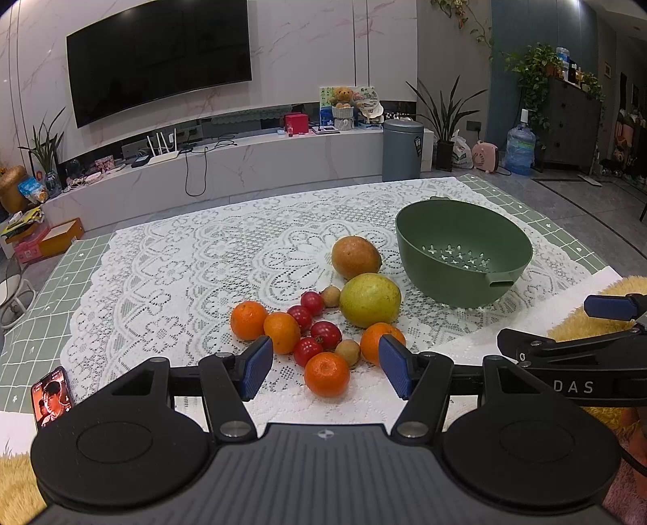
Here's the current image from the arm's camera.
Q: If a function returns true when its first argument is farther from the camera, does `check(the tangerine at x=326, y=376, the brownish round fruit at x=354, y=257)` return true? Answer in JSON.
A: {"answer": "no"}
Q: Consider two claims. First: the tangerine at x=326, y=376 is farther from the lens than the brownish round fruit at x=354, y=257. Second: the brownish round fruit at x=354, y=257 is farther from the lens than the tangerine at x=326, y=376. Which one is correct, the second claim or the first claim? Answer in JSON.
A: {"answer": "the second claim"}
